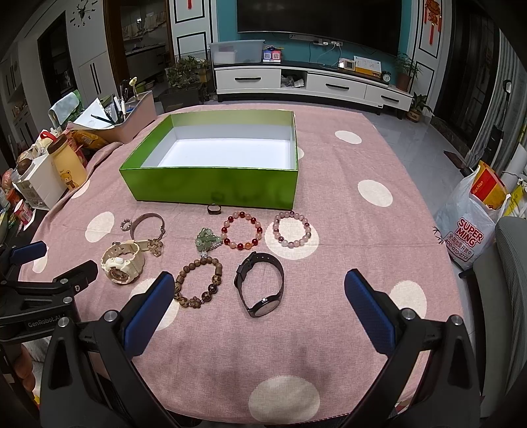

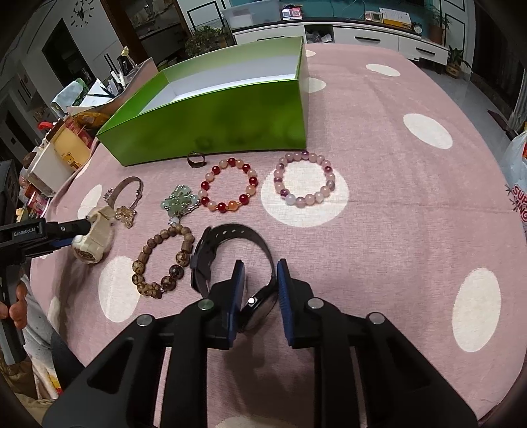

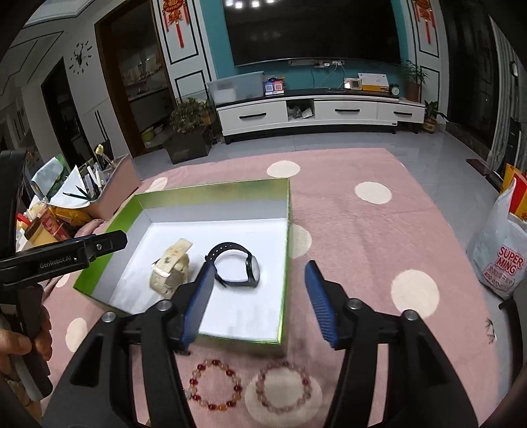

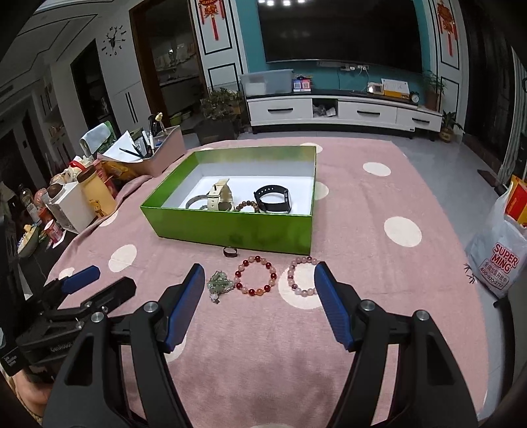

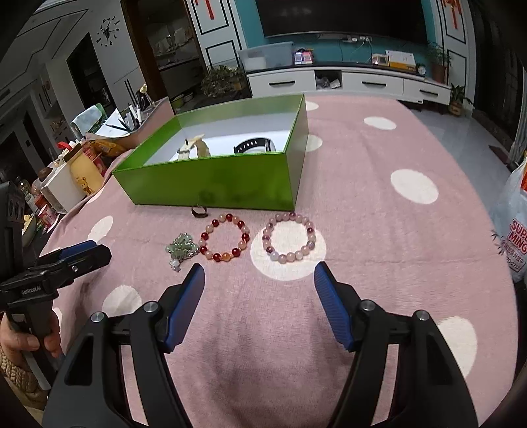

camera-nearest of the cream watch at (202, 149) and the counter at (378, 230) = counter
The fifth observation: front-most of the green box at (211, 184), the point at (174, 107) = green box at (211, 184)
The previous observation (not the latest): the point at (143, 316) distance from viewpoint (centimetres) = 6.3
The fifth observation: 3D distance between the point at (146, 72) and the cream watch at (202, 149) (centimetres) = 268.6
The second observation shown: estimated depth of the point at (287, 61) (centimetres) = 26.2
